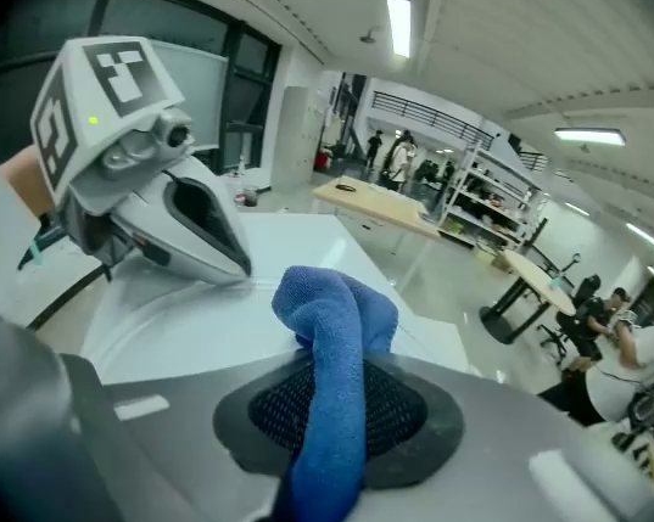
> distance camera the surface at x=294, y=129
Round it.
253 centimeters
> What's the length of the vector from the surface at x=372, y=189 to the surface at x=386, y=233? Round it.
115 centimeters
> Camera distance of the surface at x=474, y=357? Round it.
122 centimeters
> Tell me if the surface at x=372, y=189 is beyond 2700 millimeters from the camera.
No
